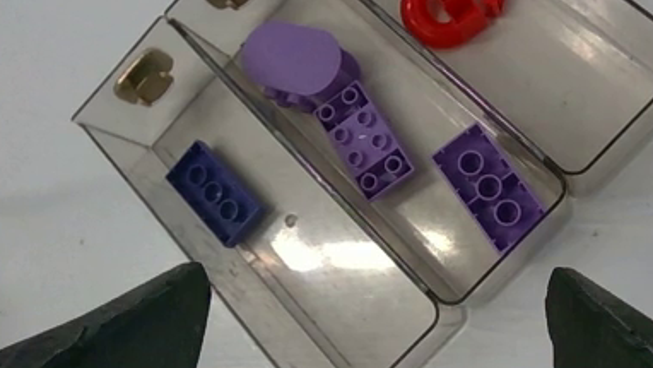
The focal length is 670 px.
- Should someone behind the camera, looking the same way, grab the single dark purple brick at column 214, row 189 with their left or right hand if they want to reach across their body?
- Right
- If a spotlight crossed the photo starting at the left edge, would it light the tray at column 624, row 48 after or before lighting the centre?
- After
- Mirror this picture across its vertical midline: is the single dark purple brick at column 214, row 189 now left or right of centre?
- Right
